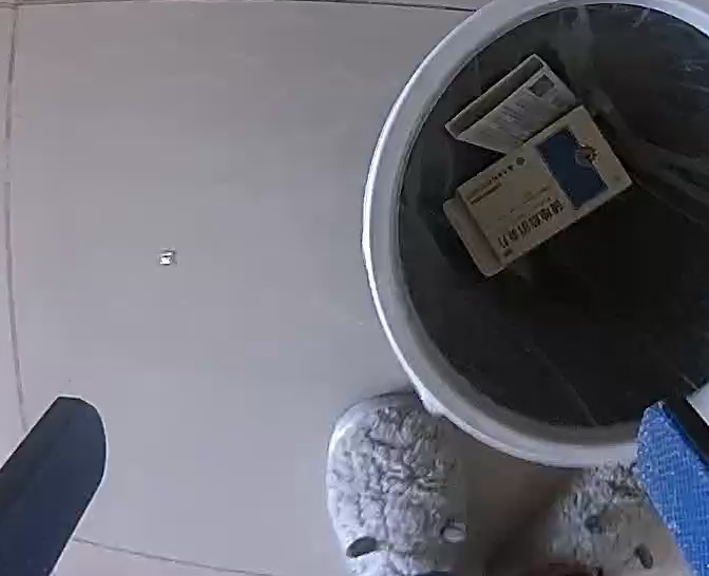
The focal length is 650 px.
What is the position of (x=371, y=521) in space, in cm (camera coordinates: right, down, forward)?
(1.5, 21.2, 55.7)

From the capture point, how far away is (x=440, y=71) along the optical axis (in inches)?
11.12

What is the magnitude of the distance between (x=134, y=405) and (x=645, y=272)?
49.5cm

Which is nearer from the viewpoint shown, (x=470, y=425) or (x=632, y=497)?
(x=470, y=425)

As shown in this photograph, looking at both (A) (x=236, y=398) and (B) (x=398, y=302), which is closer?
(B) (x=398, y=302)

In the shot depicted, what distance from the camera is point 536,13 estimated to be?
10.93 inches

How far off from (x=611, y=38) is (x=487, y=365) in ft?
0.67

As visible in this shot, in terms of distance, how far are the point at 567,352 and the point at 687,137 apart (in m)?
0.17

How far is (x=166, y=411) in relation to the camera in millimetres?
630

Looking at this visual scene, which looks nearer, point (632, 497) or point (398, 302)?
point (398, 302)

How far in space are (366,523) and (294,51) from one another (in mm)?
427

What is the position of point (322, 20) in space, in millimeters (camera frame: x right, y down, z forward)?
(-29, -232, 529)

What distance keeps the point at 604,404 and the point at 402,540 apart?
26.9 cm

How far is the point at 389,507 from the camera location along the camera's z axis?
0.55 m

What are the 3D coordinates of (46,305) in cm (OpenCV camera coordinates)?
(-31.6, 2.4, 61.2)

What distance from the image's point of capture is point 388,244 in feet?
0.99

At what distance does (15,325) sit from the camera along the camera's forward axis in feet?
2.04

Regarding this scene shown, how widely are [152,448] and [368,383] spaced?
24.1 cm

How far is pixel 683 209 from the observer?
0.41 m

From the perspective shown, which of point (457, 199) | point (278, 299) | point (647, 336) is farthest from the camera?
point (278, 299)

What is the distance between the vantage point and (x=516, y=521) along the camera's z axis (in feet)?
2.02

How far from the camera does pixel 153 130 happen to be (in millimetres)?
562

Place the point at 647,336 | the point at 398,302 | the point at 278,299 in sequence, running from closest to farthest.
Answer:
the point at 398,302
the point at 647,336
the point at 278,299
